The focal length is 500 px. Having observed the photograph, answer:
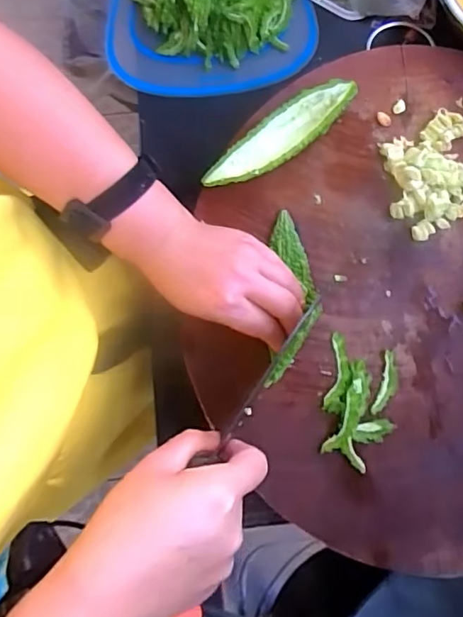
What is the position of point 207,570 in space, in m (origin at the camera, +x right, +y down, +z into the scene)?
(-0.009, 0.134, 0.333)

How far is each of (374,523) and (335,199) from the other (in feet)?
0.858

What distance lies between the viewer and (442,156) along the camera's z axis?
0.410 m

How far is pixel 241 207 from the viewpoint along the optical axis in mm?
442

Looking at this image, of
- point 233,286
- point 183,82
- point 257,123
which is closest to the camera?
point 233,286

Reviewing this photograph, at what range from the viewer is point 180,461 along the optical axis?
1.164 ft

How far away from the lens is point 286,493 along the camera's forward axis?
0.451 metres

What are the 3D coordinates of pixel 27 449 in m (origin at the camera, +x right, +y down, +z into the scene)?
(-0.119, 0.074, 0.355)

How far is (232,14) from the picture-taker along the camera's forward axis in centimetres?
44.8

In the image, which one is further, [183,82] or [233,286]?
[183,82]

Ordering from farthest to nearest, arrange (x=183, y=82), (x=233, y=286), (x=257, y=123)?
(x=183, y=82) → (x=257, y=123) → (x=233, y=286)

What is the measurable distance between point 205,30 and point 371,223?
10.36 inches

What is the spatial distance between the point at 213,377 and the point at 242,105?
10.37 inches

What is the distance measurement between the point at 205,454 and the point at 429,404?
0.643 ft

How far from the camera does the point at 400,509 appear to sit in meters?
0.451

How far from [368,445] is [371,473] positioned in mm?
20

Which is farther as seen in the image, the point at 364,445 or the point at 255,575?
the point at 255,575

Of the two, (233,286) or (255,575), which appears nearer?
(233,286)

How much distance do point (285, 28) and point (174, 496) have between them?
431mm

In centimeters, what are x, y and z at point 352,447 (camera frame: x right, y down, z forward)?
(10.2, 10.3, 44.3)

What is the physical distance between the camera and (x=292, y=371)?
0.450m

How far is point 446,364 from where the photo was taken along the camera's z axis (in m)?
0.436

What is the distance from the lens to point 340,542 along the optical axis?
0.454m
